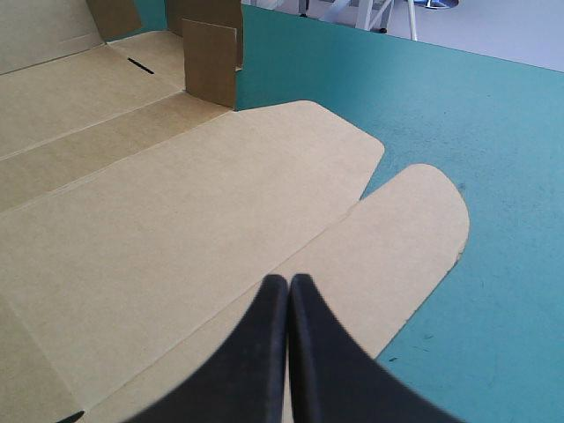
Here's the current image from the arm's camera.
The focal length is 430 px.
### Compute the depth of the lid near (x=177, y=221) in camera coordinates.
37.1 centimetres.

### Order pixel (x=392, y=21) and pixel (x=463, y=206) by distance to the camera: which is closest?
Pixel (x=463, y=206).

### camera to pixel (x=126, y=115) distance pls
48.7 centimetres.

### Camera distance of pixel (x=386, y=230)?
38.3 centimetres.

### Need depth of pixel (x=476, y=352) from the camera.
30.3 centimetres.

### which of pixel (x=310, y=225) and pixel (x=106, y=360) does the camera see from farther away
Pixel (x=310, y=225).

